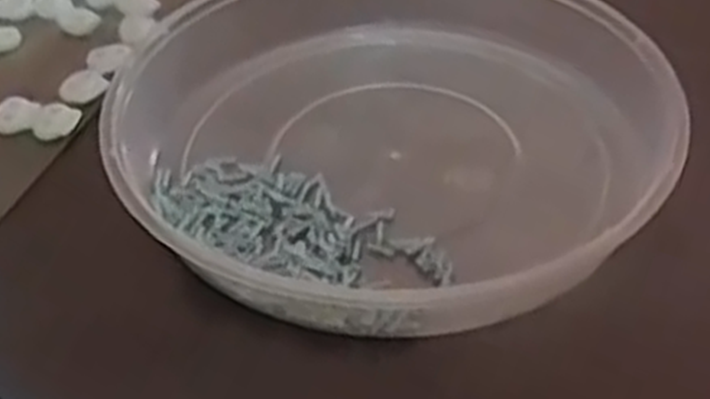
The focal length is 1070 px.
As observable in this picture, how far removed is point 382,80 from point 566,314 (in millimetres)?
172

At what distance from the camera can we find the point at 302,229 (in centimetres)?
43.2

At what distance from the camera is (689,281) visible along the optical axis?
0.406 m

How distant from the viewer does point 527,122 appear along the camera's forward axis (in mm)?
481

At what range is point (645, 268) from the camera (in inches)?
15.91

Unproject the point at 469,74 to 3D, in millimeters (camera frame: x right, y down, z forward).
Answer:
(56, -61, 516)

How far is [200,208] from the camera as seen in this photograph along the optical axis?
1.450 feet

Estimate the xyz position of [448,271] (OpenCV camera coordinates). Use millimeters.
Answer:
(36, 27, 414)

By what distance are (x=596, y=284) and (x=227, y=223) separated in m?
0.148

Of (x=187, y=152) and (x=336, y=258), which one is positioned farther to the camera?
(x=187, y=152)

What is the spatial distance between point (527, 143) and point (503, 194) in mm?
35

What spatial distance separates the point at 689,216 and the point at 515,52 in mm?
146

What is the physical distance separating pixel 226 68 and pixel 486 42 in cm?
13.0

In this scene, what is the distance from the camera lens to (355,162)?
0.465 meters

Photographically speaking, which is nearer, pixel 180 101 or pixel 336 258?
pixel 336 258

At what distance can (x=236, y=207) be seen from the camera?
0.444m

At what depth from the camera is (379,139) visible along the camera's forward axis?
1.564 ft

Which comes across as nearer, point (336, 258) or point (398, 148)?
point (336, 258)

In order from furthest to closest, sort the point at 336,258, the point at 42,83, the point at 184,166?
1. the point at 42,83
2. the point at 184,166
3. the point at 336,258

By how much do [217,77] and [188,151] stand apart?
0.191ft

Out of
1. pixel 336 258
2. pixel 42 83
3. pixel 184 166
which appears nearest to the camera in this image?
pixel 336 258

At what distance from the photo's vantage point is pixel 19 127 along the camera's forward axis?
0.490m

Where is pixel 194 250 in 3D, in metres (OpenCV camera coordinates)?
(-0.057, 0.018, 0.384)
